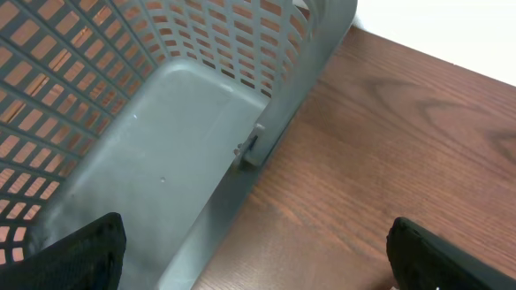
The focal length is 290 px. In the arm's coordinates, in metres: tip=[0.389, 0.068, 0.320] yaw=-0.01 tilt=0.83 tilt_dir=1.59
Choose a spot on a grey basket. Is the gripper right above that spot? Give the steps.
Grey basket: pixel (148, 69)
Spot straight below the gripper: (265, 240)
Offset right in the image ≈ -0.183 m
Offset up in the image ≈ 0.247 m
Image right, in the arm's axes = (cos(yaw), sin(yaw)) = (cos(-0.01), sin(-0.01)) = (1.000, -0.010)
Image up, in the arm's axes = (-sin(yaw), cos(yaw)) = (0.010, 1.000)
Move = offset right * image right + offset up * image up = -0.183 * (1.000, -0.010) + 0.247 * (0.010, 1.000) = (-0.181, 0.249) m
Target = tip + move = (0.389, 0.068) + (-0.181, 0.249) = (0.208, 0.317) m
Length of the move = sqrt((-0.181)^2 + 0.249^2) = 0.308 m
Lined up (within 0.02 m)? 0.308 >= 0.02, so no
